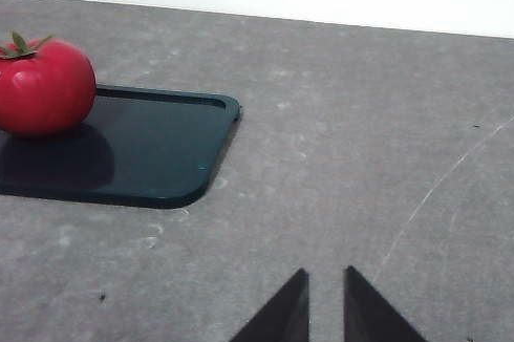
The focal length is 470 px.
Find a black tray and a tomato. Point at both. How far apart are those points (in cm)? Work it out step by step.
Black tray: at (158, 156), depth ≈ 36.0 cm
Tomato: at (38, 89), depth ≈ 33.2 cm
Difference across the image ≈ 8.7 cm
Depth difference = 36.0 - 33.2 = 2.8 cm
Straight-line distance = √(difference across the image² + depth difference²) = √(8.7² + 2.8²) = 9.1 cm
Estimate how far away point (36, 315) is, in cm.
24.0
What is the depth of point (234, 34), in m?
0.616
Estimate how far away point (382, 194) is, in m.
0.349
